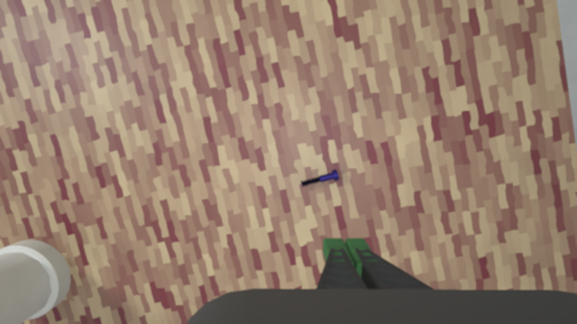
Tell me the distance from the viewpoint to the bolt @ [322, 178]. 11.9 in.
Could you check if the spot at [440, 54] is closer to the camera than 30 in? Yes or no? Yes.
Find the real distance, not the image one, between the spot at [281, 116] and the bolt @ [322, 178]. approx 3.2 in
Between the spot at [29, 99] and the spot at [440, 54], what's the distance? They're about 17.9 in apart.
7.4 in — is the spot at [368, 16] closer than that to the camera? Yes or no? No.
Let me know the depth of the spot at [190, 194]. I'd say 12.6 in.
